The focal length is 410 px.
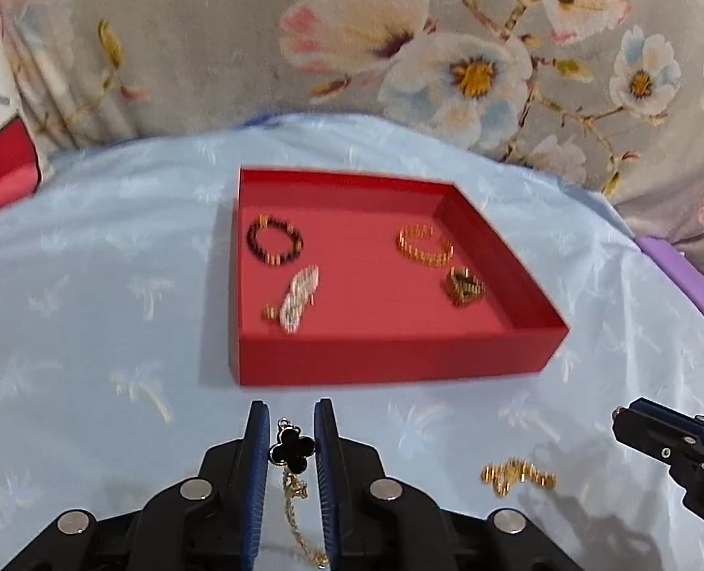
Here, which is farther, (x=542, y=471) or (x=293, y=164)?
(x=293, y=164)

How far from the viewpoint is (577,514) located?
205 mm

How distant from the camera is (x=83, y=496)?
6.11 inches

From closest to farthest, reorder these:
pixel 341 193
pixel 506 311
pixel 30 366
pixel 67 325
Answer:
pixel 30 366 < pixel 67 325 < pixel 506 311 < pixel 341 193

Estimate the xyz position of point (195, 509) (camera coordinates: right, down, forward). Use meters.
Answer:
(-0.028, 0.042, 0.064)

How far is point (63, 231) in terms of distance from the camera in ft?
1.056

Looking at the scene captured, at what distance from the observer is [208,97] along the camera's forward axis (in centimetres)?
46.8

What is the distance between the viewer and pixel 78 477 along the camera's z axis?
0.533ft

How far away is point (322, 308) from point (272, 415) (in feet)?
0.354

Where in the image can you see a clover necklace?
(290, 450)

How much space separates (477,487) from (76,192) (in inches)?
17.80

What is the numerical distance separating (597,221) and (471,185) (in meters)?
0.244

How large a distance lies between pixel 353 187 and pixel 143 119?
0.305 meters

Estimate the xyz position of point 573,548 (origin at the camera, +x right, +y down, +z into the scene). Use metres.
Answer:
(0.146, 0.157, 0.185)

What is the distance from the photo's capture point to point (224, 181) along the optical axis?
43.7cm

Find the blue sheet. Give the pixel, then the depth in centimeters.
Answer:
(27, 406), 18.3 centimeters

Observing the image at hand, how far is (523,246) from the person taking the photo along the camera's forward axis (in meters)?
0.467

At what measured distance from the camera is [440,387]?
10.83 inches

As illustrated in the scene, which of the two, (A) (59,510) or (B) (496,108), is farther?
(B) (496,108)

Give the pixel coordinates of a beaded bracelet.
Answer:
(275, 240)
